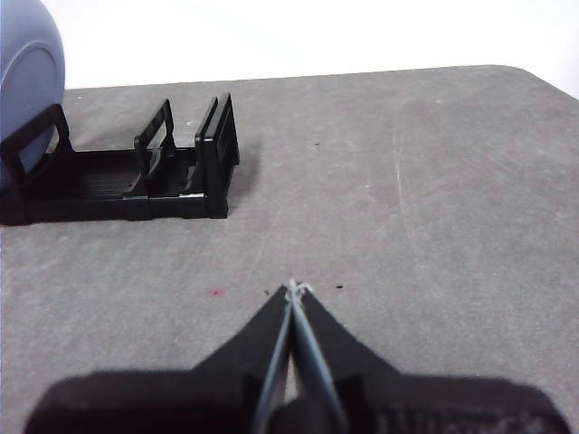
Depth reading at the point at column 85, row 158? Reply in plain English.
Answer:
The distance between the lens and the point at column 85, row 158 is 17.7 inches.
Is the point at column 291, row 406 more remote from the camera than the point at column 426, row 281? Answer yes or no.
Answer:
No.
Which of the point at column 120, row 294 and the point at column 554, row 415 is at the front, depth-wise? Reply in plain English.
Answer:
From the camera's viewpoint, the closer of the point at column 120, row 294 and the point at column 554, row 415 is the point at column 554, row 415.
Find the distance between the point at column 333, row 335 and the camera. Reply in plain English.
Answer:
The camera depth at the point at column 333, row 335 is 3.7 inches.
